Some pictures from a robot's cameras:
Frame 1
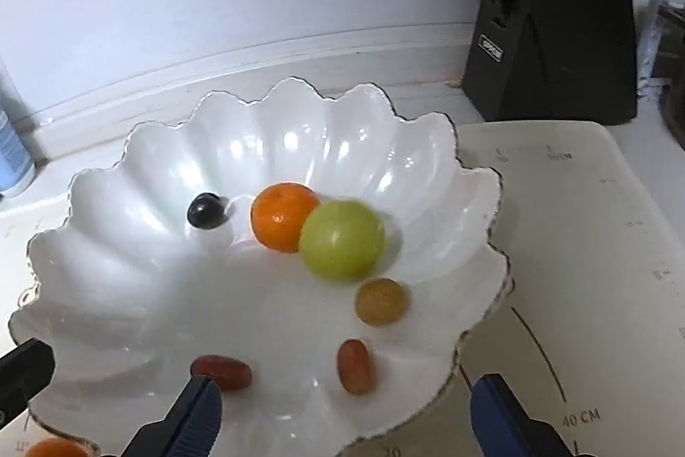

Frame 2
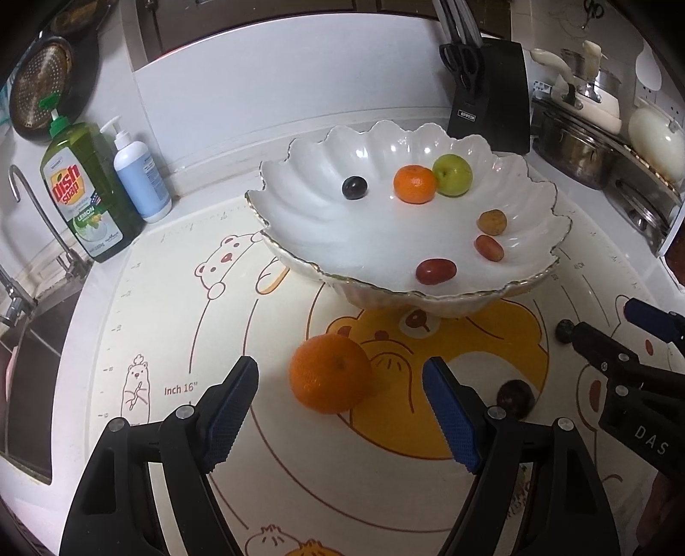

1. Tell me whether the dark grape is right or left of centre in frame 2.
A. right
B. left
A
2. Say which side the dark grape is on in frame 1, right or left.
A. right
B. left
B
